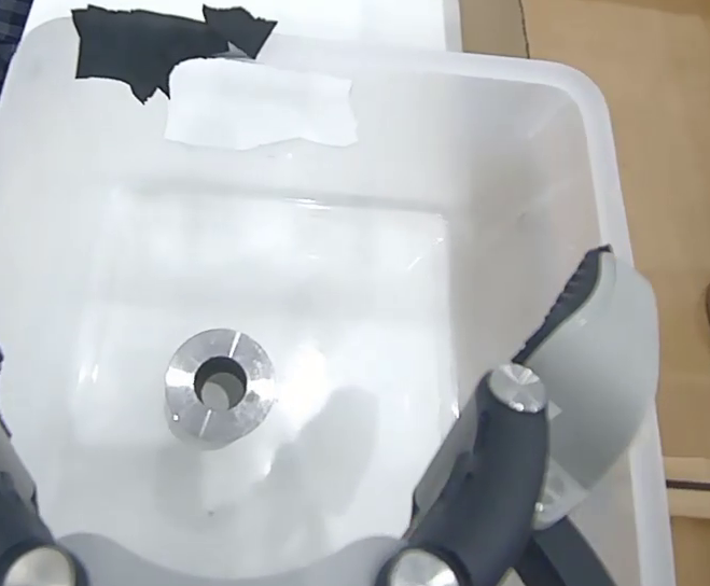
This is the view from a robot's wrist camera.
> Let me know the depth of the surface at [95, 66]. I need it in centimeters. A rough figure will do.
16 cm
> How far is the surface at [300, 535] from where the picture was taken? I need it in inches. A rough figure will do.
9 in
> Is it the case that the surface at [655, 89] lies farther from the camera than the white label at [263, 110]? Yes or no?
yes
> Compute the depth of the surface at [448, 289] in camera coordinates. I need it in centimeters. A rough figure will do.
26 cm
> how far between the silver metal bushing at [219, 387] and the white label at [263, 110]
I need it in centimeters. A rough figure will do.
11 cm
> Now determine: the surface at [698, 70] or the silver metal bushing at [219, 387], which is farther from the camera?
the surface at [698, 70]
